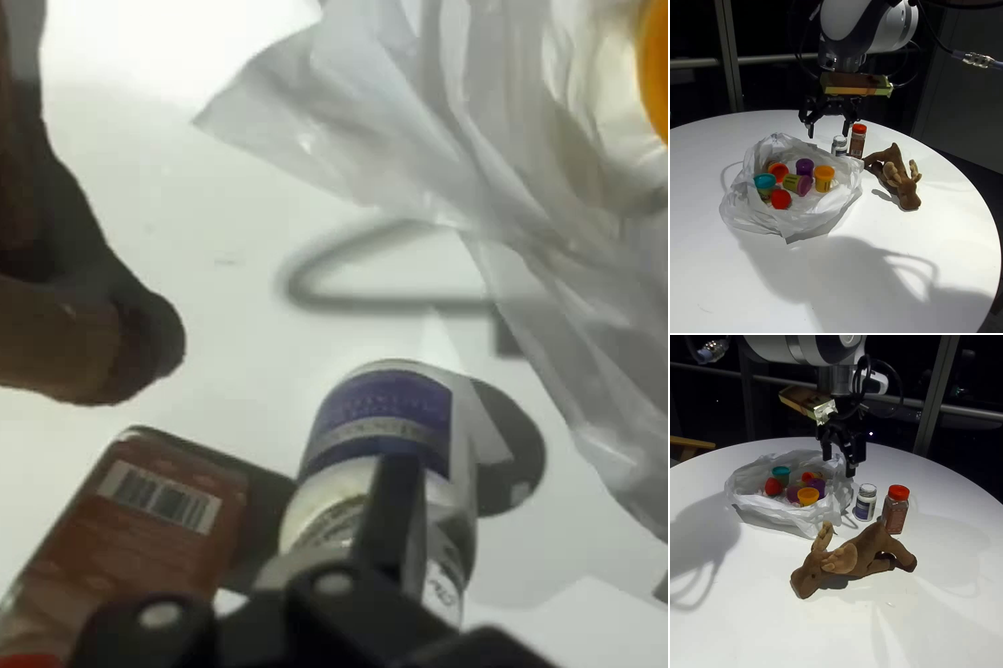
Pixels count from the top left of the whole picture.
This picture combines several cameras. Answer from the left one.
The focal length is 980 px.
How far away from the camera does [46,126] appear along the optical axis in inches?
10.47

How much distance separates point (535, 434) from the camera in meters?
0.284

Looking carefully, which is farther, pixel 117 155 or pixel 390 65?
pixel 117 155

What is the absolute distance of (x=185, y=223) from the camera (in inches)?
10.70

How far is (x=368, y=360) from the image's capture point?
0.281m

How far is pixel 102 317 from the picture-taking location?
0.260 metres

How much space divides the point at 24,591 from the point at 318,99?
0.127 m

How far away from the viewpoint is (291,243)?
0.886ft

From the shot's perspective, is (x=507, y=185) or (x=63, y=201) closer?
(x=507, y=185)

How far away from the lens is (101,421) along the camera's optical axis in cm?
29.9

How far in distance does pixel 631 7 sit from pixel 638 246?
59mm

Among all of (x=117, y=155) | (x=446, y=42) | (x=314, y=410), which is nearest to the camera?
(x=446, y=42)

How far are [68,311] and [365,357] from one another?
7.9 cm

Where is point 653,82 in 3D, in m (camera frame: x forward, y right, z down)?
(0.185, 0.063, -0.050)

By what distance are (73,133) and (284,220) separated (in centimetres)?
5.6

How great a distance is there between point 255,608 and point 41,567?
127 mm

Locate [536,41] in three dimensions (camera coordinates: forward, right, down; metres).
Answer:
(0.226, 0.048, -0.069)

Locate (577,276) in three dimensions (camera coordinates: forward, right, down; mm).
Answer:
(186, 47, -11)

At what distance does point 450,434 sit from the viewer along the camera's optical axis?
0.248m

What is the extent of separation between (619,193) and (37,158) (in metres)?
0.149

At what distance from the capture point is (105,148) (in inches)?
10.50

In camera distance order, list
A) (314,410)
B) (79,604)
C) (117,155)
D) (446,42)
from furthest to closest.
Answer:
(314,410), (117,155), (79,604), (446,42)

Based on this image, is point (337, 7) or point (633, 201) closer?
point (337, 7)
